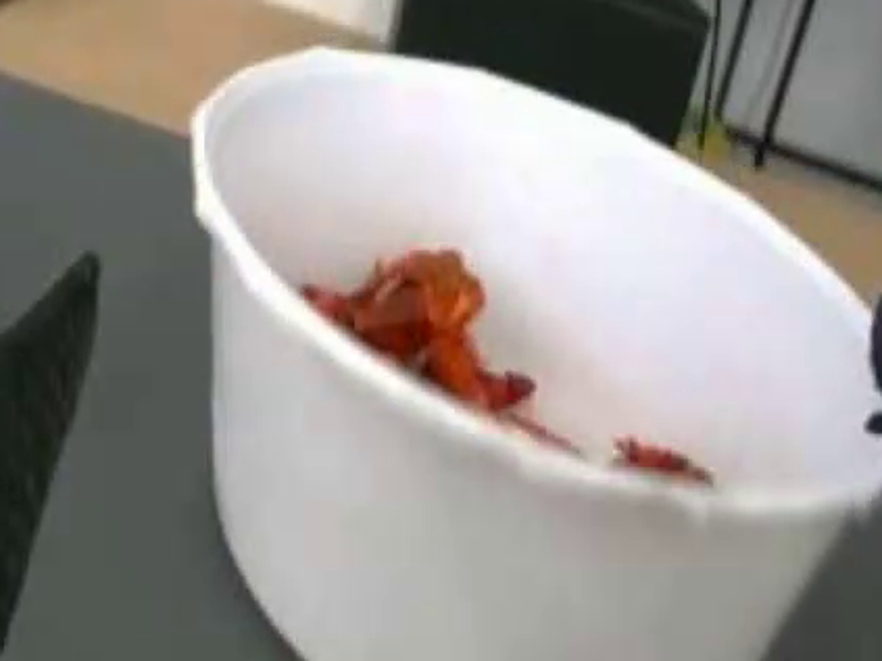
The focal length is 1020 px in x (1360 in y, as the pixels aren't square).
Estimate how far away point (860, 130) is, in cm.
298.5
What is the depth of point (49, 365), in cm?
11.6
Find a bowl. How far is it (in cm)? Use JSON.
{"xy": [509, 482], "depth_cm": 23.9}
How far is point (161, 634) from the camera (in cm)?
29.4
